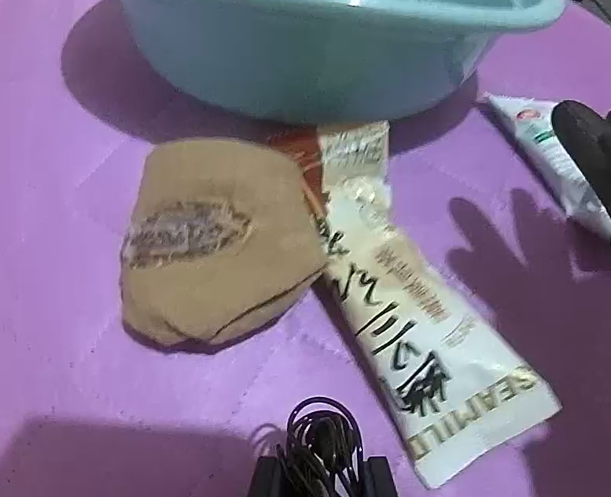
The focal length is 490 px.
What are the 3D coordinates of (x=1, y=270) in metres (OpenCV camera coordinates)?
(-0.127, 0.003, 0.175)

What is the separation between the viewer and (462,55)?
7.57 inches

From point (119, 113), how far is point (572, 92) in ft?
1.027

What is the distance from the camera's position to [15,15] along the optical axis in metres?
0.302

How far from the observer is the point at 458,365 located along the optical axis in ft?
0.520

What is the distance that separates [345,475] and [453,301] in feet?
0.294

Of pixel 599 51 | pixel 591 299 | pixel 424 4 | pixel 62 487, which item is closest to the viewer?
pixel 62 487

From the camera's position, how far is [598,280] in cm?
21.6

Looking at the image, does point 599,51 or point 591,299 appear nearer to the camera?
point 591,299

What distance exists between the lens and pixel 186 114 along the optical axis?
9.55 inches

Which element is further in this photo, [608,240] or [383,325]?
[608,240]

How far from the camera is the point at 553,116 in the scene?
164 millimetres

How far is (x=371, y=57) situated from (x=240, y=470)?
157 mm

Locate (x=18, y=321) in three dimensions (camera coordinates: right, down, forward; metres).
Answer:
(-0.112, 0.023, 0.163)

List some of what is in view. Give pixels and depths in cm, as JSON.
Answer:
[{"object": "long sachet", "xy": [405, 307], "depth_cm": 16.9}]

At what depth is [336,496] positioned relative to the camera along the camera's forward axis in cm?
10.1

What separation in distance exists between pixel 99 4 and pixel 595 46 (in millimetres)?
437

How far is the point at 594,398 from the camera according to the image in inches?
6.97
